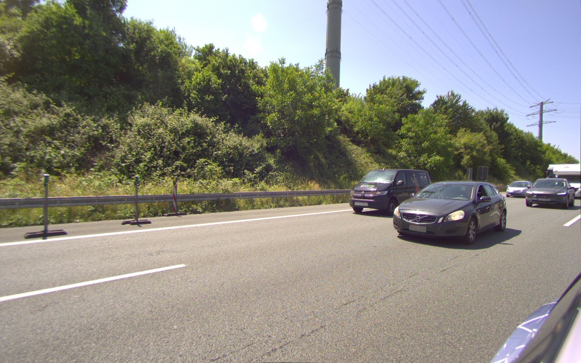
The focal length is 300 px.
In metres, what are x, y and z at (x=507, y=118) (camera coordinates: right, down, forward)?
(52.94, -13.69, 71.93)

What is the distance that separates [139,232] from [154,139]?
923cm

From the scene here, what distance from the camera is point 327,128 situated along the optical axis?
84.0 feet

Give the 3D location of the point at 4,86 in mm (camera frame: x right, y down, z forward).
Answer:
(-13985, -4366, 14873)

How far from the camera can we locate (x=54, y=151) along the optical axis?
13178 mm

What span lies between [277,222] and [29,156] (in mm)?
11105

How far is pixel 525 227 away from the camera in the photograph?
9398 mm

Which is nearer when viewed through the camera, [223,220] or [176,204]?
[223,220]

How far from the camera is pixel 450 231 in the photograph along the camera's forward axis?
266 inches

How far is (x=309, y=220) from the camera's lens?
10.5m

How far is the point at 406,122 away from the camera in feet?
125

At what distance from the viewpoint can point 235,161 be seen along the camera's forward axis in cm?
1833

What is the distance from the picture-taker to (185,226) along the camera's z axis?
356 inches

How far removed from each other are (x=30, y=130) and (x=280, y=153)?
13557 mm

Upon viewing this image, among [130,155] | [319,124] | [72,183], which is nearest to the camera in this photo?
[72,183]

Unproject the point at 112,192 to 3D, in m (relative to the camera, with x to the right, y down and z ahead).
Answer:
(-6.49, 0.51, 11.18)

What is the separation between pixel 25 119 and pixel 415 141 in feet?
118

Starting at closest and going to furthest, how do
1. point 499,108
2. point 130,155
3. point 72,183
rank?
point 72,183
point 130,155
point 499,108

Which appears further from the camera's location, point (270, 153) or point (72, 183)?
point (270, 153)

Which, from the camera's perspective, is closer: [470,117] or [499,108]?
[470,117]

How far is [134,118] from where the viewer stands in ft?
55.9

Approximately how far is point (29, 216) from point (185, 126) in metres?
9.36

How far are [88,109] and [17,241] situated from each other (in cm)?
1331
